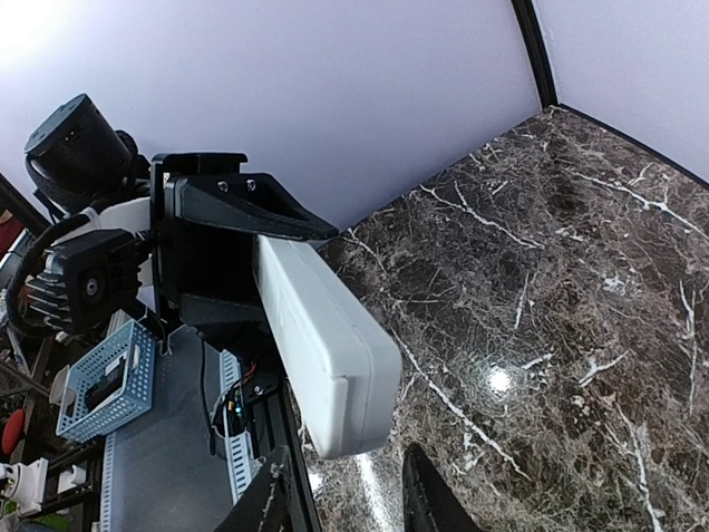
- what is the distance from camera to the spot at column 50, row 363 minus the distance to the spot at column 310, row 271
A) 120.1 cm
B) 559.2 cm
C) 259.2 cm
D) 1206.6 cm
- C)
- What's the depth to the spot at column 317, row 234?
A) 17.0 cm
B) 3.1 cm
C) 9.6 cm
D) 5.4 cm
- A)
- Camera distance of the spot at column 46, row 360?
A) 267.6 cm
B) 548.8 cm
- A)
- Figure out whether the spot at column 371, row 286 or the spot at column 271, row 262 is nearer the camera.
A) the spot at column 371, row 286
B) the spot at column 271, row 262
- B)
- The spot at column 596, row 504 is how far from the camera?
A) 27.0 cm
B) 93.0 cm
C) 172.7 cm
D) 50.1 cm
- A)
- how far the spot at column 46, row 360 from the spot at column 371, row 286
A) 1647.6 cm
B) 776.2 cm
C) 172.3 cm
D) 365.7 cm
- D)
